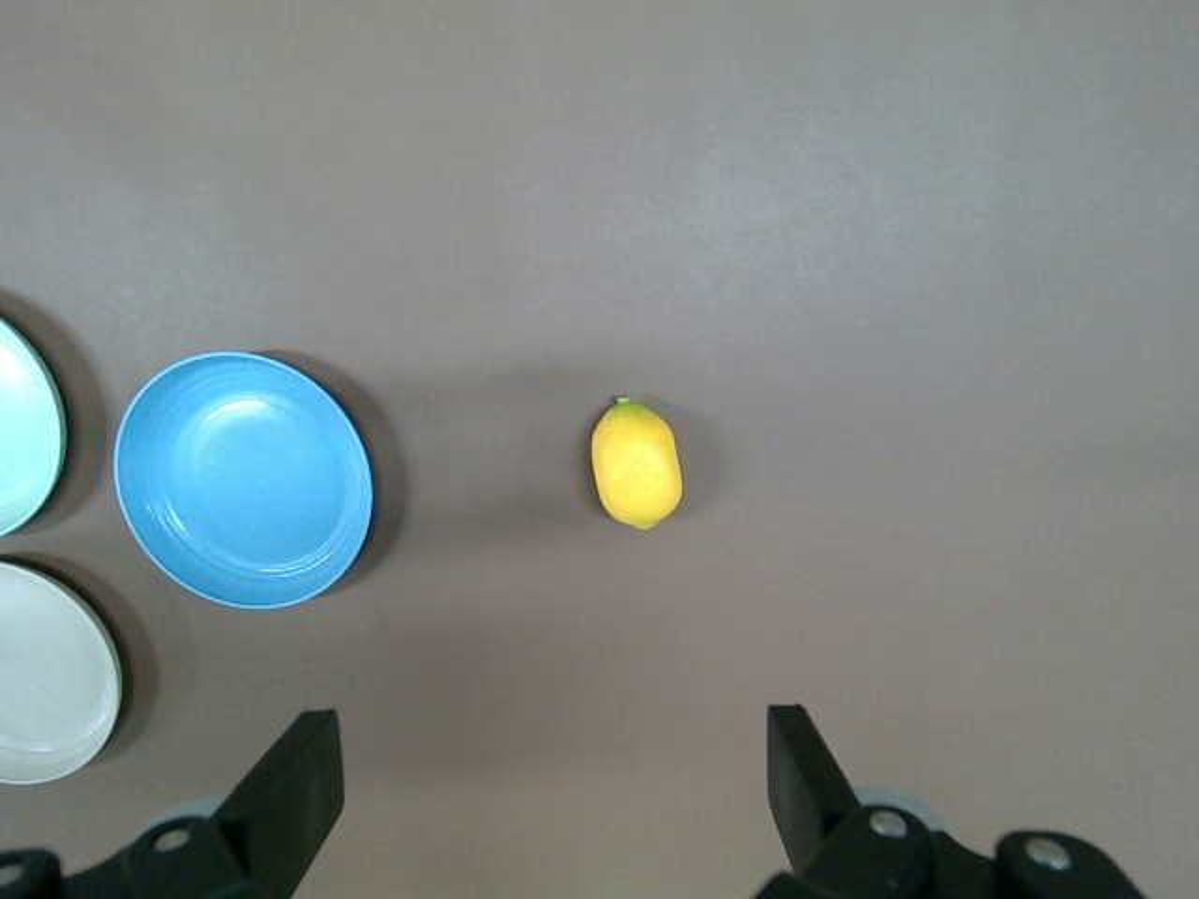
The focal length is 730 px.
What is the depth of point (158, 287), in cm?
53.0
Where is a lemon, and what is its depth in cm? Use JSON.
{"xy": [634, 457], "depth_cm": 47.6}
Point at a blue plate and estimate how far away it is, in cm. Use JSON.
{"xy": [244, 469], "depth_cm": 55.0}
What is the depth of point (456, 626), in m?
0.57
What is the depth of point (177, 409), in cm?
53.7
